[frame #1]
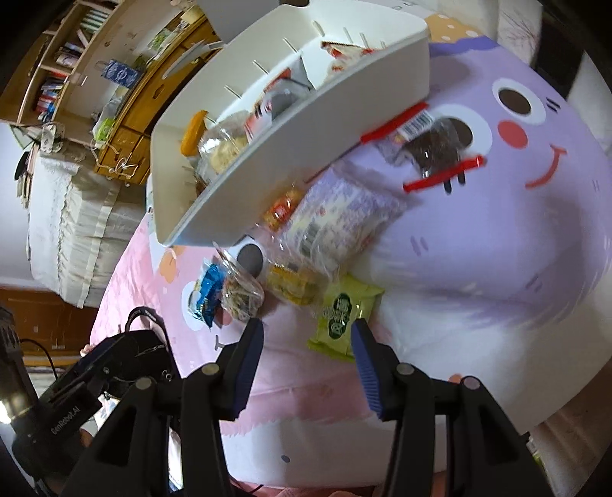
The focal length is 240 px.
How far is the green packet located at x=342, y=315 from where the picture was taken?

That's 0.18 metres.

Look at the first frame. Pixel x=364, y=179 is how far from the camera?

Maybe 0.20 metres.

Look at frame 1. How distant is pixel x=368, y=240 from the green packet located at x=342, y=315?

Roughly 0.07 metres.

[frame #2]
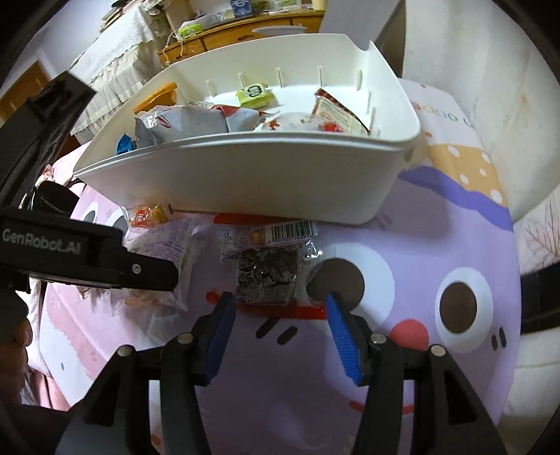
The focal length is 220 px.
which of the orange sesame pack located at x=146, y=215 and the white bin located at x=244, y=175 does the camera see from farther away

The orange sesame pack, by depth.

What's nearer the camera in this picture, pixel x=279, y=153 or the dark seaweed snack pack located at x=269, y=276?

Pixel x=279, y=153 is nearer.

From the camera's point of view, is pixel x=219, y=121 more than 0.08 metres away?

yes

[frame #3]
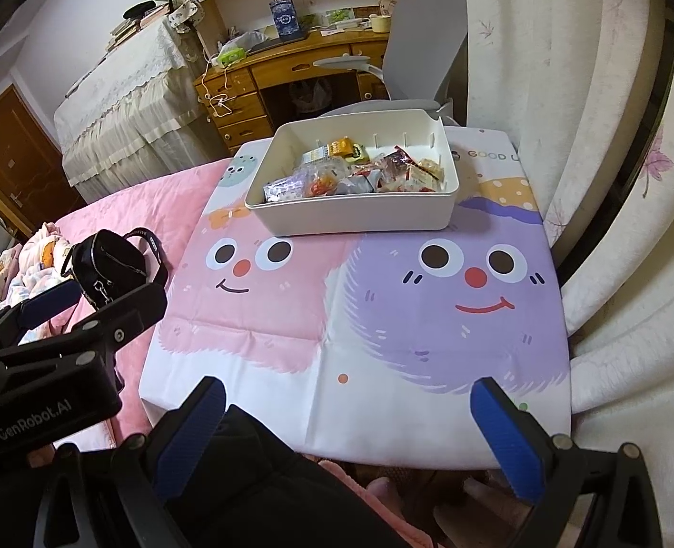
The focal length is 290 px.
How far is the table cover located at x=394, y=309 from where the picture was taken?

The depth is 0.38 metres.

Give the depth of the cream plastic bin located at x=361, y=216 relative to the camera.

Somewhere near 0.42 metres.

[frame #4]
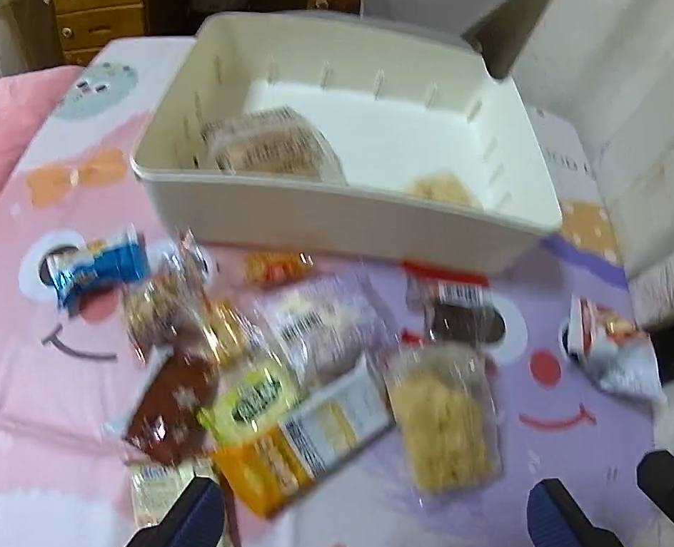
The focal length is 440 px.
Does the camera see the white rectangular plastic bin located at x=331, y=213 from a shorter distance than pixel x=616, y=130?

yes

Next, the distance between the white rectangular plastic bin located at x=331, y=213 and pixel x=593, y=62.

About 0.49 metres.

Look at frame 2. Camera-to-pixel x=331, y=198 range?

That's 0.13 metres.

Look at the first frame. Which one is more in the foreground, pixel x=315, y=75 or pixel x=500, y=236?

The nearer one is pixel x=500, y=236.

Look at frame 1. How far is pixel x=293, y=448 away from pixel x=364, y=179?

They're about 0.30 metres apart.

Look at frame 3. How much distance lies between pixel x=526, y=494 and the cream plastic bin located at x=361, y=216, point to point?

Just about 0.39 metres.

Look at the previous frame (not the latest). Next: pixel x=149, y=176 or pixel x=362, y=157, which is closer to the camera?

Pixel x=362, y=157.

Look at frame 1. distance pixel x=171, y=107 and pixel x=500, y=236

Around 0.43 metres.

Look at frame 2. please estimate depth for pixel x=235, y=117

It's roughly 0.13 metres from the lens.

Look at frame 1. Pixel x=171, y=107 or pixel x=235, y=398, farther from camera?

My answer is pixel x=171, y=107.

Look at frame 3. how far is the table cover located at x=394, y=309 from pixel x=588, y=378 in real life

The distance is about 0.27 metres.

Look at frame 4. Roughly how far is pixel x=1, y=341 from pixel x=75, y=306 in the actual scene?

Straight line: 0.07 metres.

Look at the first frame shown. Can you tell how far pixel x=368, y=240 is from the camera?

About 0.19 metres from the camera.

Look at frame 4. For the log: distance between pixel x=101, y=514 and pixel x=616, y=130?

Estimated: 0.68 metres.

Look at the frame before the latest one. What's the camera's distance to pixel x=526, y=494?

That's 0.05 metres.

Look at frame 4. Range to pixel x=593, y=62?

Estimated at 0.50 metres.

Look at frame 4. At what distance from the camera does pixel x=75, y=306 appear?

Somewhere near 0.30 metres.

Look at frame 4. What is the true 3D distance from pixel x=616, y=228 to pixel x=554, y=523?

Estimated: 0.49 metres.

